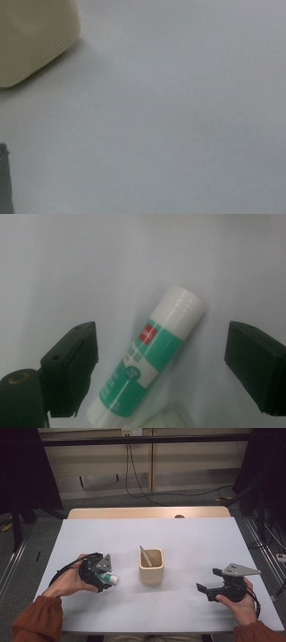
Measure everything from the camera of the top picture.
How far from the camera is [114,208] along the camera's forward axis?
0.523 feet

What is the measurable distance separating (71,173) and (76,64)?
85mm

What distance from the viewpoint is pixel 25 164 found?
0.18 meters

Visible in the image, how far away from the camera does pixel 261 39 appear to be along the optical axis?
23.8 centimetres

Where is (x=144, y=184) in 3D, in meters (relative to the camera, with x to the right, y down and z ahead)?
(0.001, 0.036, 0.167)

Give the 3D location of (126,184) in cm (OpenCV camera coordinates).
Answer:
(-0.8, 3.6, 16.7)

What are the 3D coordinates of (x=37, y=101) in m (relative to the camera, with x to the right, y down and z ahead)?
(-0.062, -0.003, 0.213)

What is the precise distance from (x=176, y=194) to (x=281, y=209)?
0.04m

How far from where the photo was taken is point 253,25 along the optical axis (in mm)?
249

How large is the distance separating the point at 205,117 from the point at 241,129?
0.02 m

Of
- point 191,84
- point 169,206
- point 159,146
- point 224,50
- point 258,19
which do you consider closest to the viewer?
point 169,206

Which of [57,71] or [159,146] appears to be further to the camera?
[57,71]

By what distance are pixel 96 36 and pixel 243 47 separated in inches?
3.89

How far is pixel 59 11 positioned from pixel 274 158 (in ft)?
0.47

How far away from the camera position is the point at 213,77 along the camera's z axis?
0.706 ft

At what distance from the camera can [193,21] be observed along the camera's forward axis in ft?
0.85

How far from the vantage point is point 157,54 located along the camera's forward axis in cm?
23.6

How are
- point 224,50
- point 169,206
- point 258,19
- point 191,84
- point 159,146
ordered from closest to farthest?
point 169,206 < point 159,146 < point 191,84 < point 224,50 < point 258,19

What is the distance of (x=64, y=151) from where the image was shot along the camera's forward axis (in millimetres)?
185

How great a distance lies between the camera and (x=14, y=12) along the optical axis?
0.19m

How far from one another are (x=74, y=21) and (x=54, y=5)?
0.02 m

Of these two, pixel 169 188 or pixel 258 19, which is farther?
pixel 258 19
